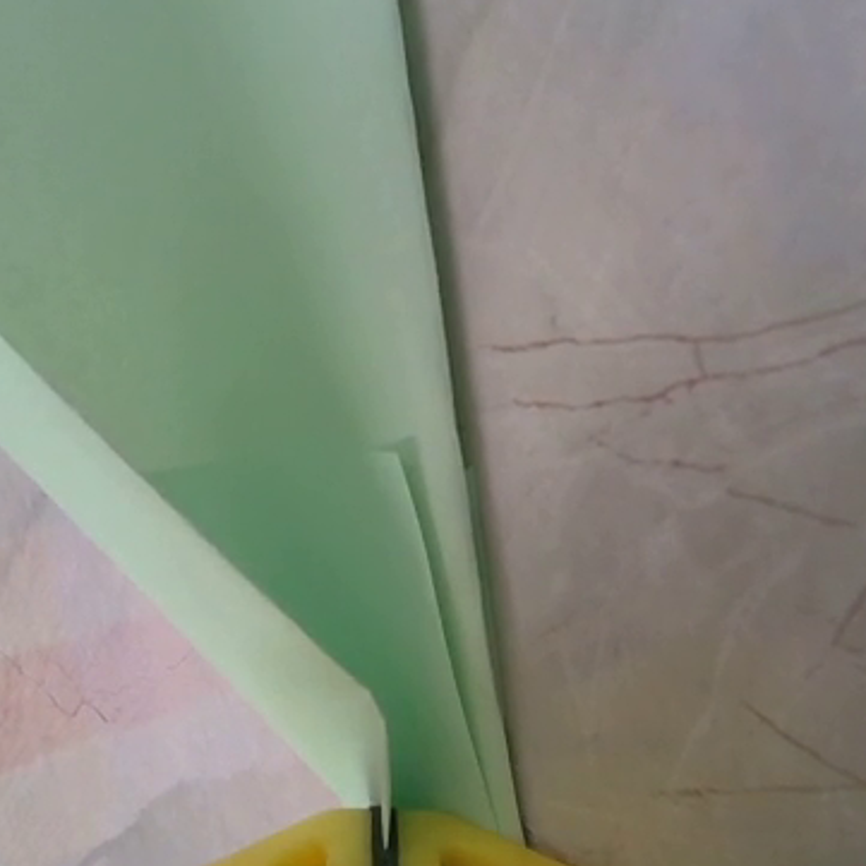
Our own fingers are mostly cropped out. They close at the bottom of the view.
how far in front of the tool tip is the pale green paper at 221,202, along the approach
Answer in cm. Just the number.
2.7
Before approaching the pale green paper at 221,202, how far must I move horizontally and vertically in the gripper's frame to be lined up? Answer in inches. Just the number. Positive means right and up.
(-0.6, 2.3)
